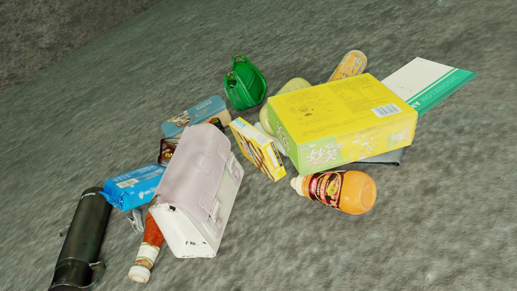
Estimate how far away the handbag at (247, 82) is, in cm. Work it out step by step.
Opposite edges: (240, 53), (240, 111)
Real size ≈ 14.6 cm
Size in the image = 111 - 53 = 58 px
Focal length ≈ 370 px
Depth = focal length · real size / size in the image = 370 · 14.6 / 58 = 93.1 cm
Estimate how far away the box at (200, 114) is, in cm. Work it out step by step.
Opposite edges: (165, 137), (226, 105)
Real size ≈ 17.4 cm
Size in the image = √((226 - 165)² + (137 - 105)²) = 69 px
Depth = focal length · real size / size in the image = 370 · 17.4 / 69 = 93.3 cm
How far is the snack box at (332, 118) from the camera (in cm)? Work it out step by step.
Opposite edges: (278, 141), (409, 105)
Real size ≈ 23.7 cm
Size in the image = √((409 - 278)² + (141 - 105)²) = 136 px
Depth = focal length · real size / size in the image = 370 · 23.7 / 136 = 64.5 cm
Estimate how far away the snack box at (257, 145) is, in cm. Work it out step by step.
Opposite edges: (229, 122), (286, 174)
Real size ≈ 15.2 cm
Size in the image = √((286 - 229)² + (174 - 122)²) = 77 px
Depth = focal length · real size / size in the image = 370 · 15.2 / 77 = 73.0 cm
